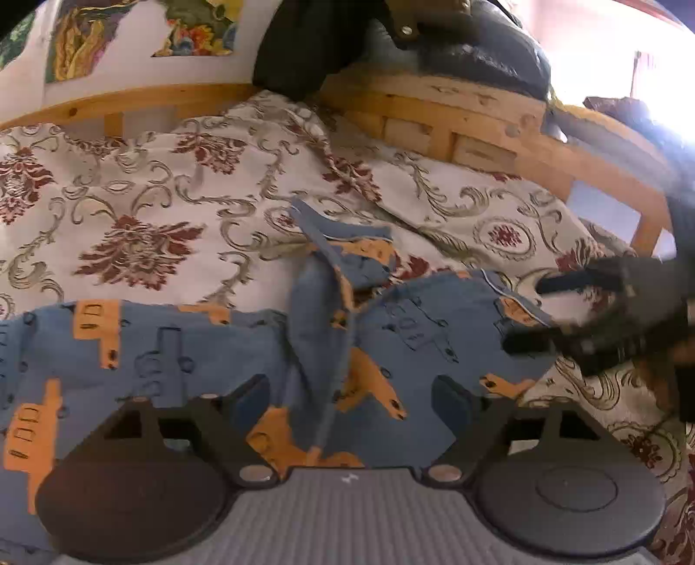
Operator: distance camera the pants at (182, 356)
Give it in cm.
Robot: approx. 19.2 centimetres
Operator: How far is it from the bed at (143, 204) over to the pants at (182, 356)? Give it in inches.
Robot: approx. 13.1 inches
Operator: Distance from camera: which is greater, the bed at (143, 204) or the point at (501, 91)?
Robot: the point at (501, 91)
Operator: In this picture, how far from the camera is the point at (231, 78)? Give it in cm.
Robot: approx. 70.1 centimetres
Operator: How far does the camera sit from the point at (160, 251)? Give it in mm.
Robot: approx. 311 millimetres
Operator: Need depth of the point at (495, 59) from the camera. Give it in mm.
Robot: approx. 446 millimetres
